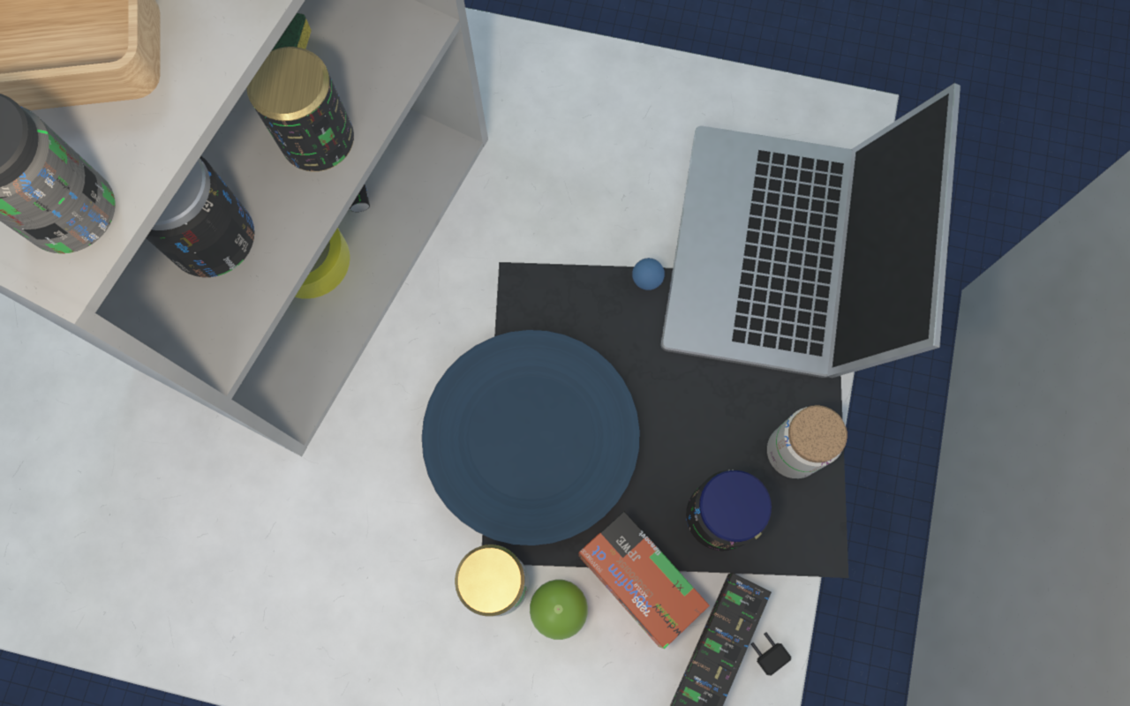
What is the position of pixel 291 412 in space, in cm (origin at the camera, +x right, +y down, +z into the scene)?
(-33.1, 7.2, 115.8)

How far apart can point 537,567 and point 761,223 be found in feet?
1.680

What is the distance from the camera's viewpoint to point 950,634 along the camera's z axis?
1538mm

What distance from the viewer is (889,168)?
1149mm

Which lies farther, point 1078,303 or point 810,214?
point 1078,303

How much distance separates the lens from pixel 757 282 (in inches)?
47.04

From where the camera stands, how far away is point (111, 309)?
91.3 cm

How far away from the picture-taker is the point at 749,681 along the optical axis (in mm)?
1085

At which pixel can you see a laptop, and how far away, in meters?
(815, 246), 1.207 meters

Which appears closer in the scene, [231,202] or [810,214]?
[231,202]

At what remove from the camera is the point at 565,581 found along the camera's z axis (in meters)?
1.078

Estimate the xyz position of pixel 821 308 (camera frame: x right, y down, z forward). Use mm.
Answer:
(318, -55, 1185)

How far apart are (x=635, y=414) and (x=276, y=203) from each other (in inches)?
18.70

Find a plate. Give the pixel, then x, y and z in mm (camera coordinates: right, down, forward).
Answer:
[530,437], at (-42, 102, 1154)

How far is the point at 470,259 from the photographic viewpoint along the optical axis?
122.3 cm

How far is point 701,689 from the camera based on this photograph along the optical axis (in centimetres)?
104.8

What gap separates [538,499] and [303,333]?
0.357m

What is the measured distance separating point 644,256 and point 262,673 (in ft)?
2.214

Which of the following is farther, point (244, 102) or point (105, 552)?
point (105, 552)
